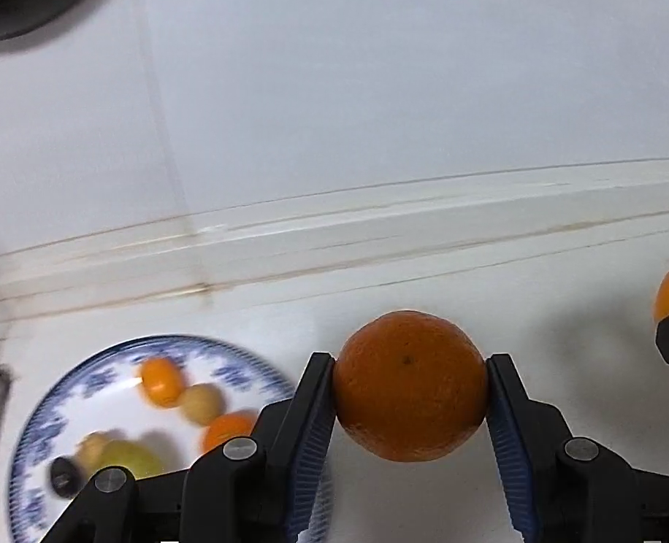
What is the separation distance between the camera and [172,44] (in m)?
0.25

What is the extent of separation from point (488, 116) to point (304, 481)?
0.31 m

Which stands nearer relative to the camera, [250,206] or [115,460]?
[115,460]

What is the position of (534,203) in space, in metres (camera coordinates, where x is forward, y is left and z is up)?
(0.359, -0.172, 0.059)

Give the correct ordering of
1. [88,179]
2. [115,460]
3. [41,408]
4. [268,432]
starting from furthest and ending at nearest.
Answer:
[88,179] → [41,408] → [115,460] → [268,432]

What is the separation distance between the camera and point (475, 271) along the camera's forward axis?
355mm

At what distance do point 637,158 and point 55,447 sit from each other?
55.6 centimetres

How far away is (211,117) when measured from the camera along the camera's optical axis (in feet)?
0.94

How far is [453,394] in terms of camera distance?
99 millimetres

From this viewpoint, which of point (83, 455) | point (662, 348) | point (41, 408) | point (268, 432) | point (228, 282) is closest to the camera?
point (268, 432)

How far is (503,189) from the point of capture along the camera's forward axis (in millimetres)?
359

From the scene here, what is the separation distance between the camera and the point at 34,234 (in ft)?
1.04

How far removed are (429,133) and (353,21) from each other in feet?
0.34

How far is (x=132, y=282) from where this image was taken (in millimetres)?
347

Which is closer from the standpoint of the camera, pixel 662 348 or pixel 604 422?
pixel 662 348

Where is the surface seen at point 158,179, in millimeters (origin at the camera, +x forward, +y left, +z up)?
(309, 131, 65)

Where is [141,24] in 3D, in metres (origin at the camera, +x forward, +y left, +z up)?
(0.235, 0.129, 0.151)

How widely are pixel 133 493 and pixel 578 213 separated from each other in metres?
0.42

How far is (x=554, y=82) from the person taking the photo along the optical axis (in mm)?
300

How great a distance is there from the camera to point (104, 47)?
239 millimetres

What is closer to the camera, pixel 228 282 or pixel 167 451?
pixel 167 451

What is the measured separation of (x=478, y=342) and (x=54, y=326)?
35.3cm

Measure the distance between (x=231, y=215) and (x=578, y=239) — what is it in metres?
0.31
